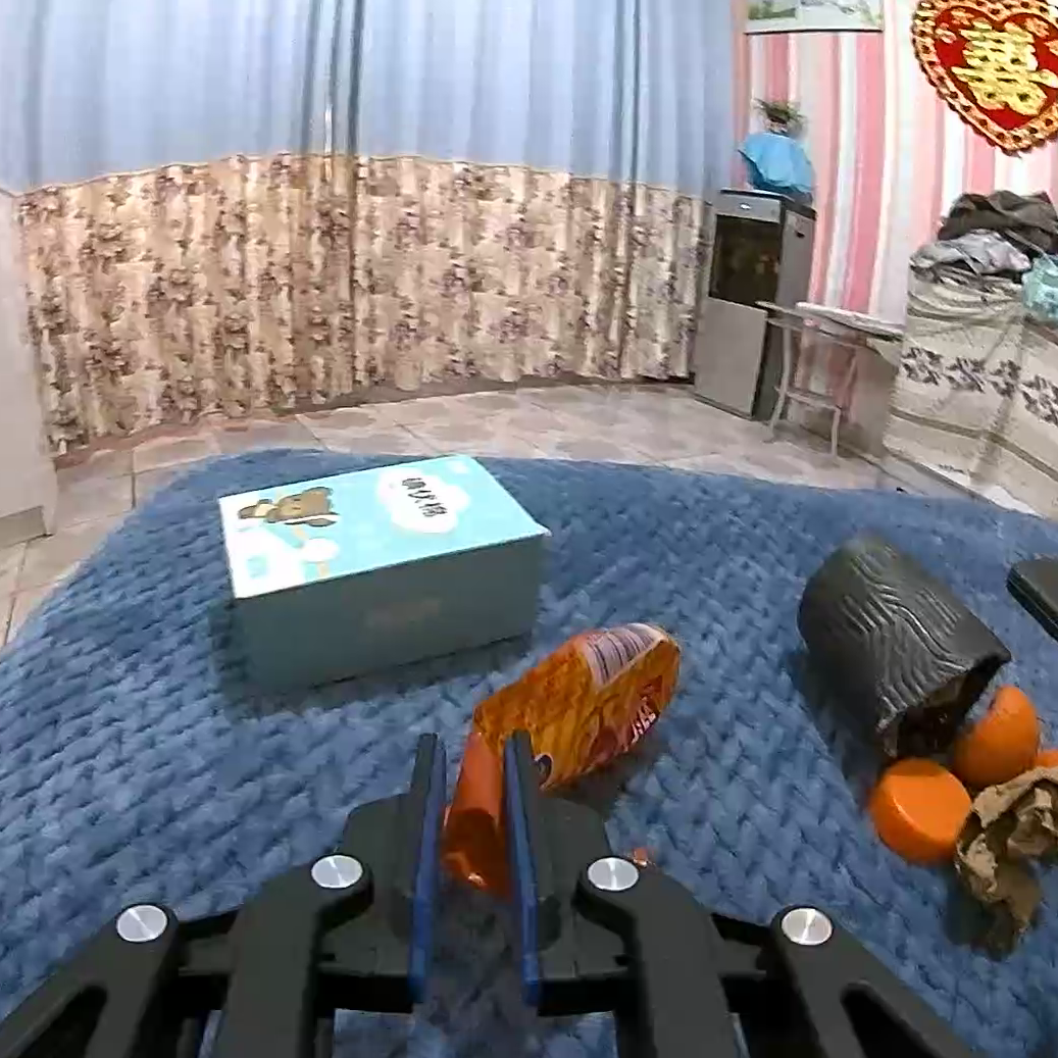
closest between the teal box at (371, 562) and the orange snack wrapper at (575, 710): The orange snack wrapper
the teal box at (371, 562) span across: 109 mm
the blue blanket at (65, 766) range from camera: 171 mm
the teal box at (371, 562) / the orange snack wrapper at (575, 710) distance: 91 mm
